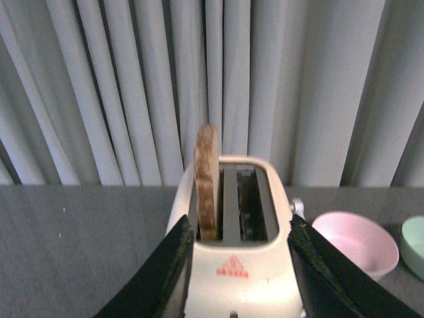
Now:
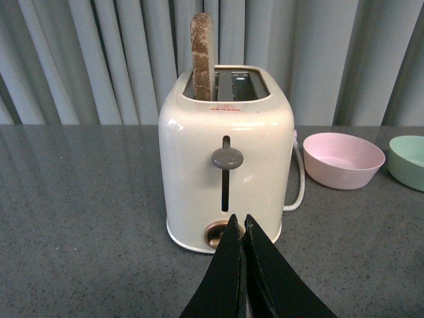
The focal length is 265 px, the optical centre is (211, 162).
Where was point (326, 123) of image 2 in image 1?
[334, 184]
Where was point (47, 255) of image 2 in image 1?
out of view
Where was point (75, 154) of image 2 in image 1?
[74, 228]
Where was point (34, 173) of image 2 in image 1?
[32, 258]
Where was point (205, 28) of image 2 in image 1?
[209, 160]
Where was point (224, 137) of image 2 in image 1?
[232, 315]
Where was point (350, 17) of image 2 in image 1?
[358, 90]
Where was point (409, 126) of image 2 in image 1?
[419, 186]
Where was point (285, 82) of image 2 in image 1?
[290, 143]
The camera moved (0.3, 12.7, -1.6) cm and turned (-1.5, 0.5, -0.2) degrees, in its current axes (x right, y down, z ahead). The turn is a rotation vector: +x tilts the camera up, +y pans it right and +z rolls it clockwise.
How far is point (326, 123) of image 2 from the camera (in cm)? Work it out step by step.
Same point in image 1: (334, 184)
Lens distortion: small
Corrected for the turn = (334, 184) rotated by (1.5, -0.5, 0.2) degrees = (331, 177)
Disparity in y = 177 − 123 = 54 px
Pixels from centre = 177 − 162 = 15 px
Depth = (focal length × move down − pixels from centre × move ahead) ÷ disparity = (265 × 12.7 − 15 × (-1.6)) ÷ 54 = (3365.5 − (-24)) ÷ 54 = 3389.5 ÷ 54 = 62.8 cm
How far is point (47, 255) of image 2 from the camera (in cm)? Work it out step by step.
Same point in image 1: out of view, so can't triangulate
Depth ≈ 29.8 cm
